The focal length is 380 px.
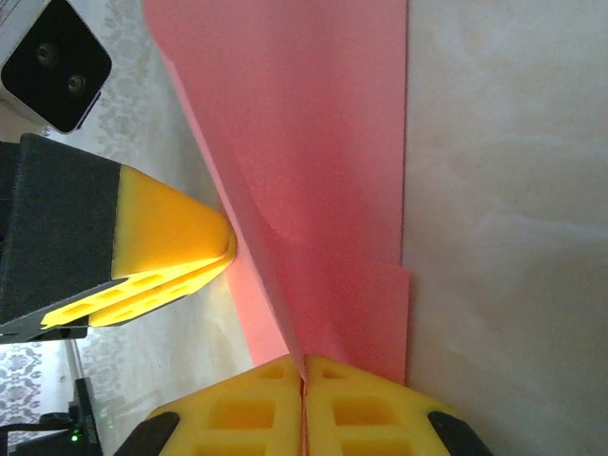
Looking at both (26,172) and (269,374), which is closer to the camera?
(269,374)

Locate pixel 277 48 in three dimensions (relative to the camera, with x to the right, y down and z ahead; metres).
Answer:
(-0.008, -0.055, 0.112)

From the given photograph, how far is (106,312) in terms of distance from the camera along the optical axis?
138 millimetres

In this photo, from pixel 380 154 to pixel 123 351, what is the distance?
290mm

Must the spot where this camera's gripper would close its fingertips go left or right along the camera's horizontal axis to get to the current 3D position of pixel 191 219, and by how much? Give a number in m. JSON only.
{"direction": "left", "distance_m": 0.038}

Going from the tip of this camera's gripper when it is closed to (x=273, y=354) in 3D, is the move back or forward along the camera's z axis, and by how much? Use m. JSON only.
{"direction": "forward", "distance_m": 0.030}

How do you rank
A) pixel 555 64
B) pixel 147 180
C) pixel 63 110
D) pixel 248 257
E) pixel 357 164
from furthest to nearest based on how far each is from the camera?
1. pixel 63 110
2. pixel 248 257
3. pixel 147 180
4. pixel 357 164
5. pixel 555 64

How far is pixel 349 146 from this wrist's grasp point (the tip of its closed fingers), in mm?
58

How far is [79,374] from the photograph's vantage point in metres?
0.501

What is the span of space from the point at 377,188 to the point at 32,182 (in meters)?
0.097

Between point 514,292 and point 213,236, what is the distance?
92 millimetres

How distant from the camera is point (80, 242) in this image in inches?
4.14

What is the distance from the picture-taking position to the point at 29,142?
4.33 inches

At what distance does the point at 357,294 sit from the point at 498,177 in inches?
1.63

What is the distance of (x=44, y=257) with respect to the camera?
102 millimetres

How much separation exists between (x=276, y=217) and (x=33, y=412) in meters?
0.783

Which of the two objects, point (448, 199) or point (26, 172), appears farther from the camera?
point (26, 172)

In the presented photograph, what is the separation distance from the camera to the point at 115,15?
34.6 centimetres

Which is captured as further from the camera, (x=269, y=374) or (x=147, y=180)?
(x=147, y=180)

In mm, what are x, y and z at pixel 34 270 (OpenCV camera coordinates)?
(-74, 10, 101)

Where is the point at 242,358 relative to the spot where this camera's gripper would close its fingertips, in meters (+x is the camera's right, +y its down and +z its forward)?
(-0.024, 0.013, 0.048)

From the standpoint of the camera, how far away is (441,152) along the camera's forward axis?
0.076 meters

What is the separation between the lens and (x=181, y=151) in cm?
19.6

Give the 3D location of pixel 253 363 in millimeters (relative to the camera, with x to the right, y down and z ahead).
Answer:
(-18, 47, 134)

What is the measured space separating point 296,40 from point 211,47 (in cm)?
4.1

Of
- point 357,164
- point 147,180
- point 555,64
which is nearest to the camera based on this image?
point 555,64

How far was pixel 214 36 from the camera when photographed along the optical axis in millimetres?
130
